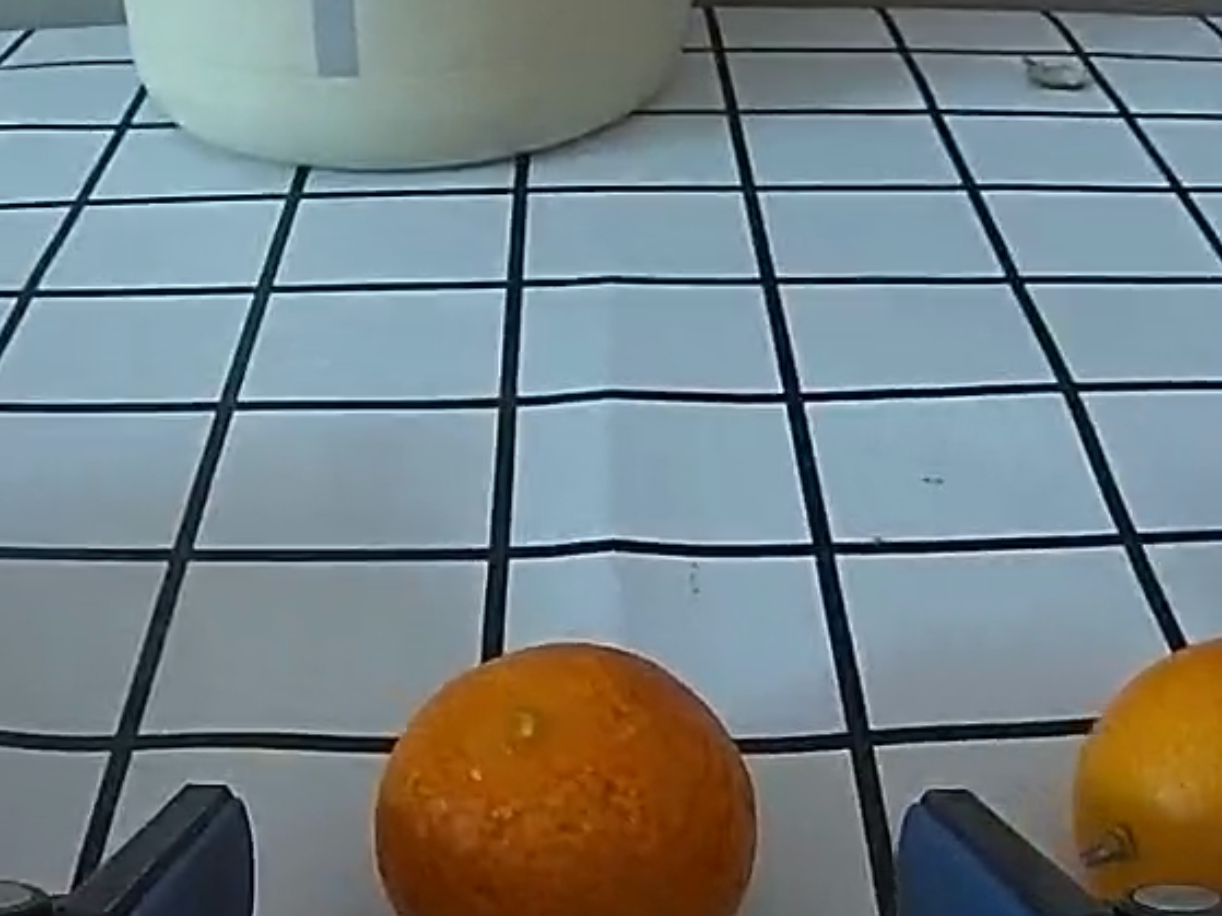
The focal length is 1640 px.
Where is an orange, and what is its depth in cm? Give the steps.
Location: (571, 816)
Edges: (399, 914), (733, 747)
Size in the image = √((733 − 399)² + (914 − 747)²) = 373 px
Physical size ≈ 3.8 cm
Depth = focal length × physical size ÷ size in the image = 1640 × 3.8 ÷ 373 = 16.7 cm
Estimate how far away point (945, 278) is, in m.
0.310
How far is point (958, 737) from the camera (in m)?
0.207
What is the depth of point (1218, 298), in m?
0.303
